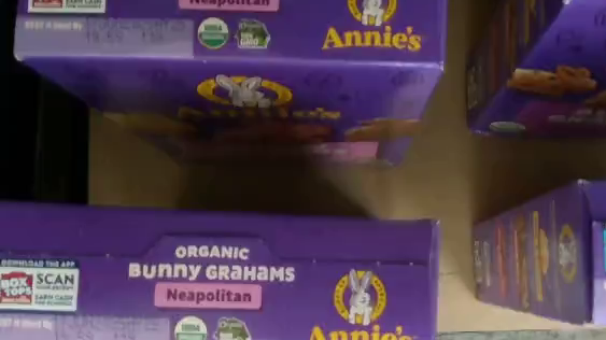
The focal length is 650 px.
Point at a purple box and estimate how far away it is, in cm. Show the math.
Pixel: (221, 41)
Edge pixels: (16, 36), (443, 52)
Span in the image = √((443 − 16)² + (52 − 36)²) = 427 px
Actual span ≈ 13.3 cm
Distance = focal length × actual span / span in the image = 650 × 13.3 / 427 = 20.2 cm
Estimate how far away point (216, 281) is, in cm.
19.4
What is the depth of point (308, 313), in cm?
19.3
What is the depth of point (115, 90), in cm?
23.8
